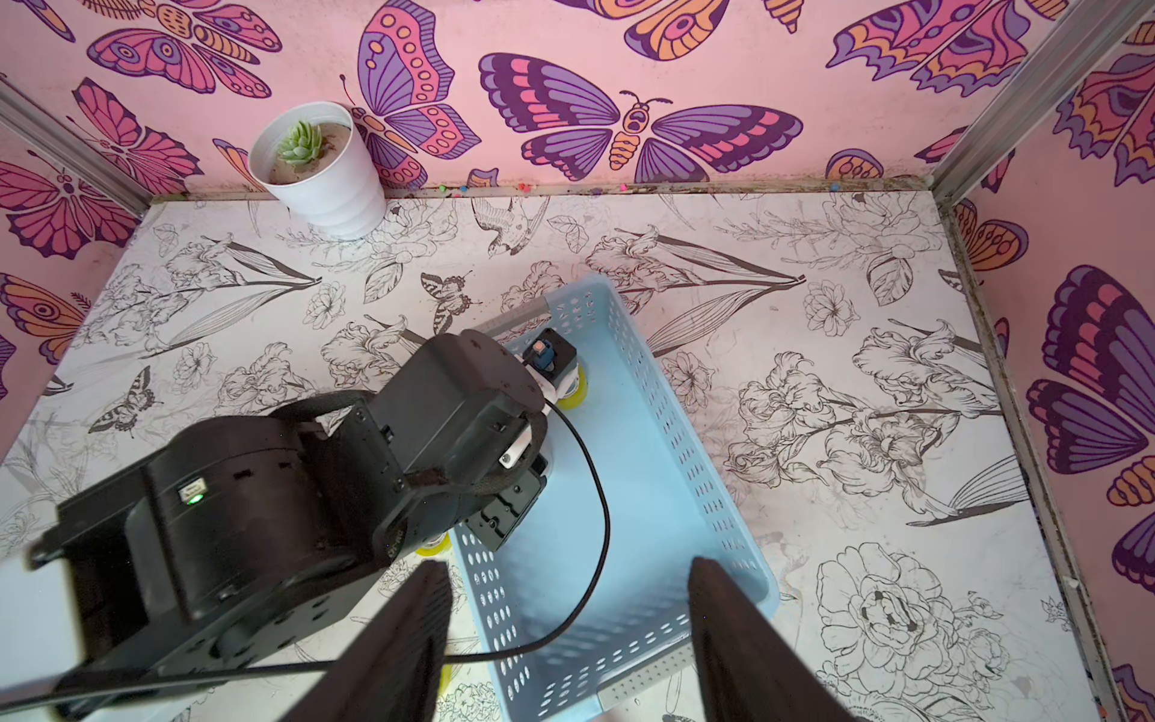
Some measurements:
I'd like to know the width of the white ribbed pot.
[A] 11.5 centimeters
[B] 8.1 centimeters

[A]

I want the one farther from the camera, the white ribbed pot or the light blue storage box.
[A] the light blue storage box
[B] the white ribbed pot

[B]

